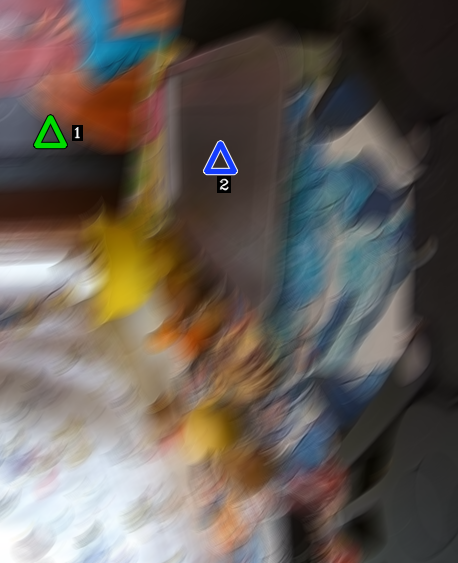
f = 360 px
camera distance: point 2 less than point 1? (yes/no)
yes
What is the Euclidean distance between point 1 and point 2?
A straight line from point 1 to point 2 would be 66.8 centimeters long.
